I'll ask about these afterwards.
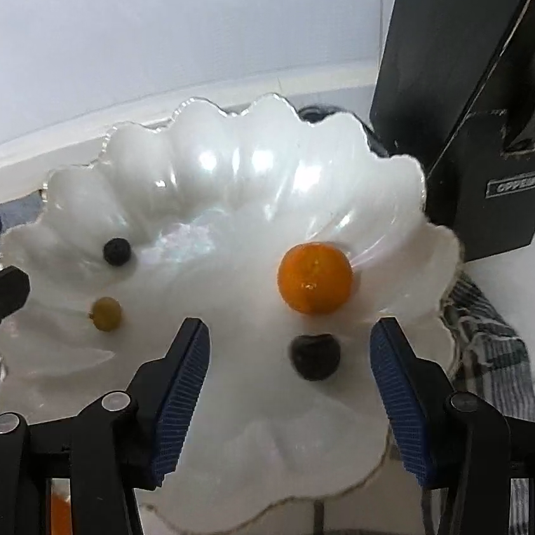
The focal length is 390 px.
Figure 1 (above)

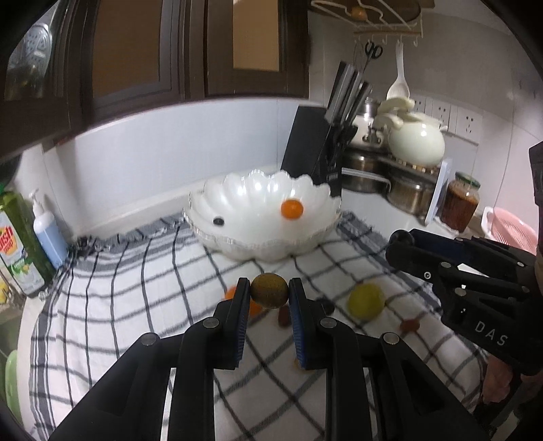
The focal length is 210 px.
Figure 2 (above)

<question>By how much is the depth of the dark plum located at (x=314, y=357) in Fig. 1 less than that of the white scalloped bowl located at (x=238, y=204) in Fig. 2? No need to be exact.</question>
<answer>26 cm</answer>
